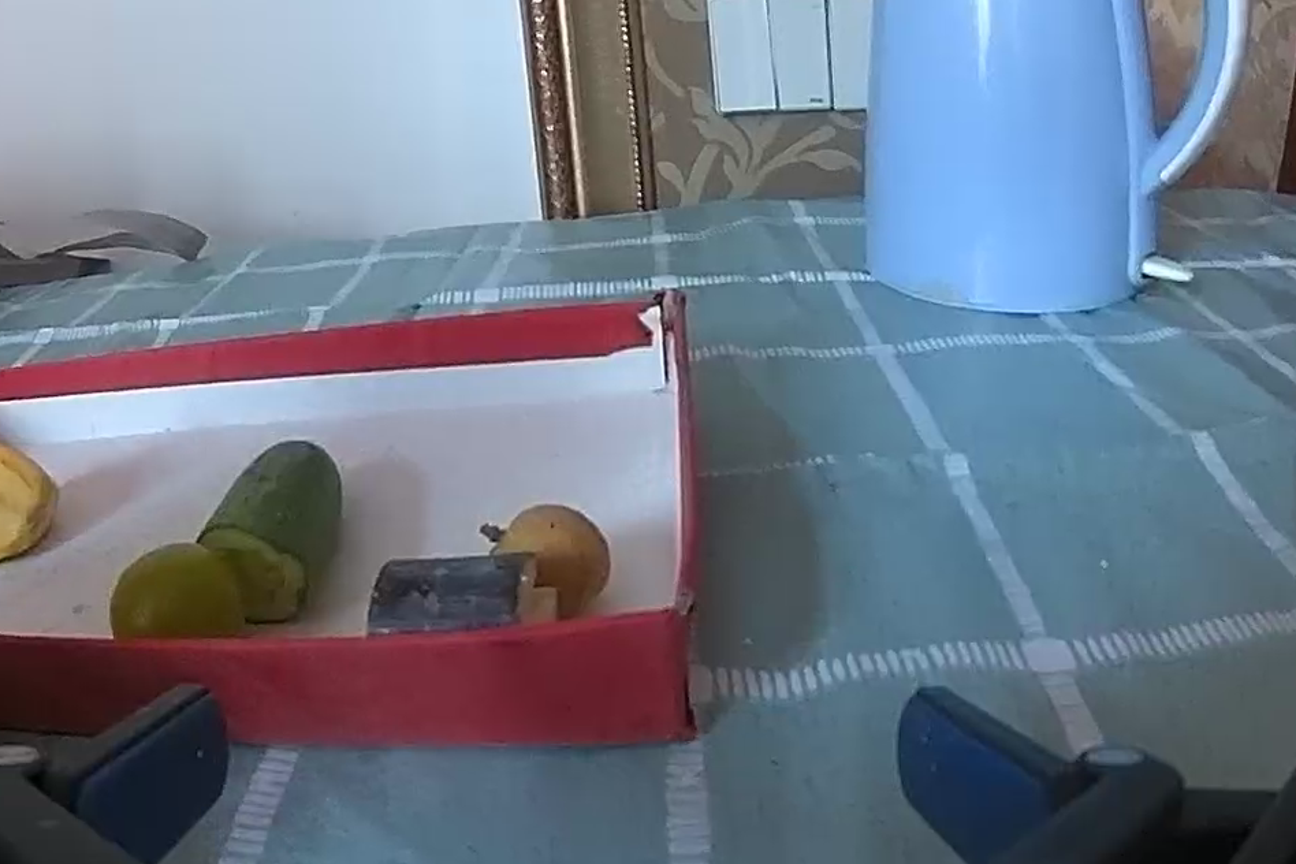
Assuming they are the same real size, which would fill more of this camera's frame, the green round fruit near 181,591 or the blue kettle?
the green round fruit
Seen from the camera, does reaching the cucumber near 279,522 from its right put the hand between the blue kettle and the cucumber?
yes
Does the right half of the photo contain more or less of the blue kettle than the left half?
more
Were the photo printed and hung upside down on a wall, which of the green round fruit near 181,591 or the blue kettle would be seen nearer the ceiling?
the green round fruit
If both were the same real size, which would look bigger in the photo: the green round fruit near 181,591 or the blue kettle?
the green round fruit
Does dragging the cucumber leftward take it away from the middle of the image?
yes
